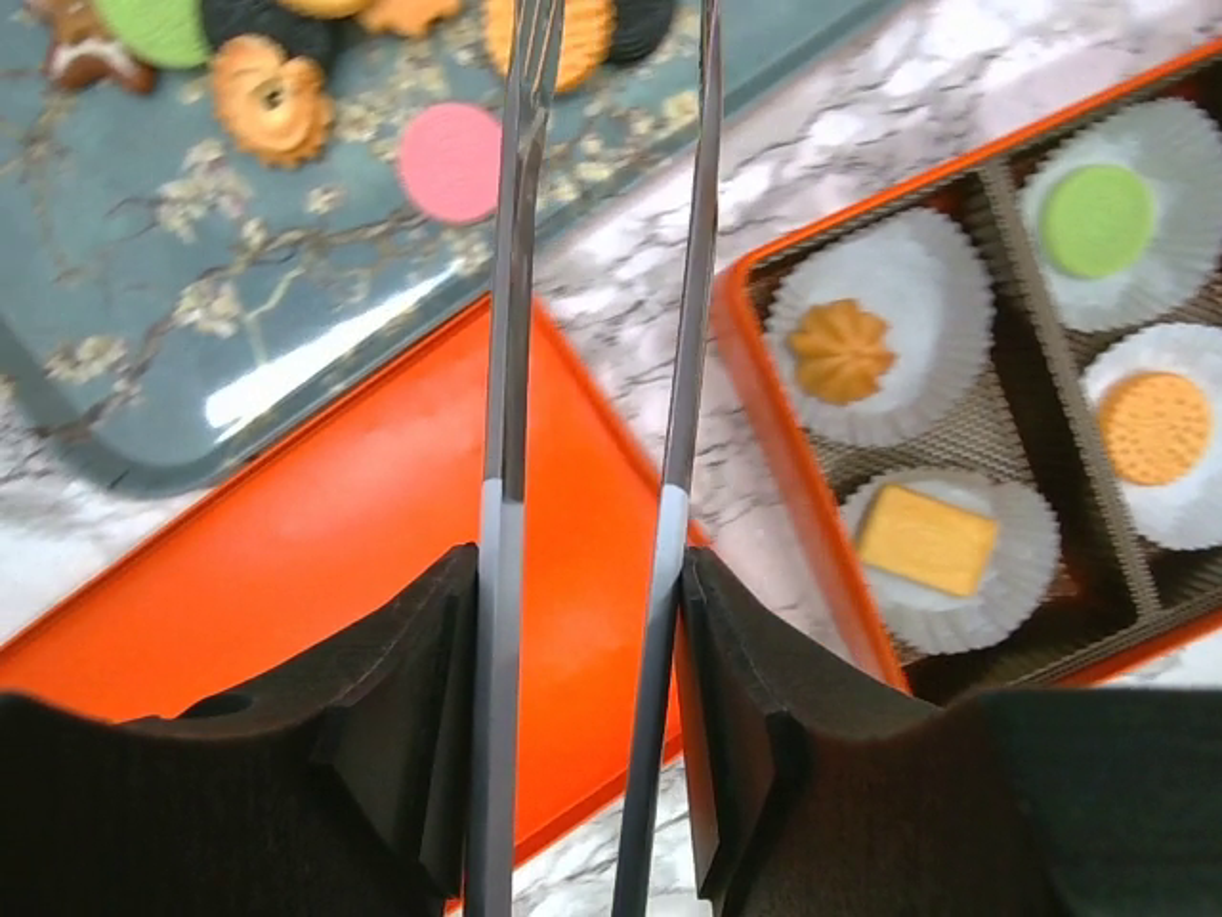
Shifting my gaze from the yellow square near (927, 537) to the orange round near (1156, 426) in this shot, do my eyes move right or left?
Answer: right
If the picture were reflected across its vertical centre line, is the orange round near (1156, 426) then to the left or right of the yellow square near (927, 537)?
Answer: left
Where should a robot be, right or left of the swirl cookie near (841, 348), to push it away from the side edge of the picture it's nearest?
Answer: right
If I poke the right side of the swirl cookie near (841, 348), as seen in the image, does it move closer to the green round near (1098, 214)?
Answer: no
